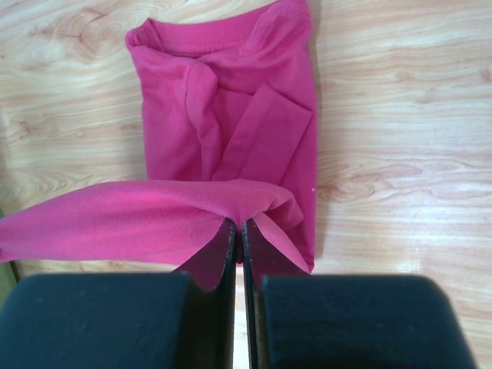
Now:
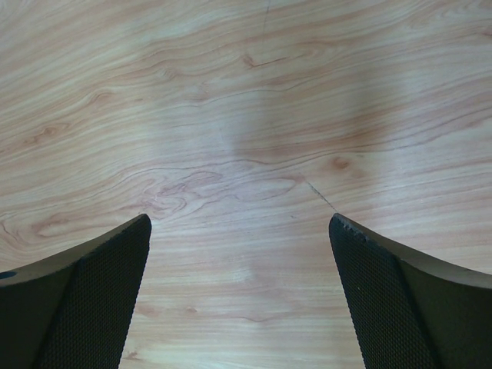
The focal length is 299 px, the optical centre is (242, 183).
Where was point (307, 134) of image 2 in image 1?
out of view
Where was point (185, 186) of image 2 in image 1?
[379, 175]
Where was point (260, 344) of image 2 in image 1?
hidden
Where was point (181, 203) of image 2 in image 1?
[369, 190]
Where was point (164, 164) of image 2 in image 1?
[365, 153]
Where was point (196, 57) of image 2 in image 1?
[432, 65]
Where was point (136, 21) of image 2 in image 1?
[383, 28]
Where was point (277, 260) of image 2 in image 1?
[454, 258]
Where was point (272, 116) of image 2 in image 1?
out of view
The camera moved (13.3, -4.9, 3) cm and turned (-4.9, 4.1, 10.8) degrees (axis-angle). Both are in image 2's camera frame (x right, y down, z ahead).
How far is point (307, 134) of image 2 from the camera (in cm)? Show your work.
In image 1: out of view, so can't triangulate
Depth ~ 18.3 cm
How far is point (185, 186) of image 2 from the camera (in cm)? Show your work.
In image 1: (379, 175)
Lens distortion: small
Without the rotation = (379, 175) rotated by (4.9, -4.1, -10.8) degrees = (349, 127)
Shift in x = 349 - 185 = 164 px
Pixels from centre = 349 - 242 = 107 px
Depth = (focal length * move right - pixels from centre * move ahead) / shift = (299 * 13.3 - 107 * 3) / 164 = (3976.7 - 321) / 164 = 3655.7 / 164 = 22.3 cm
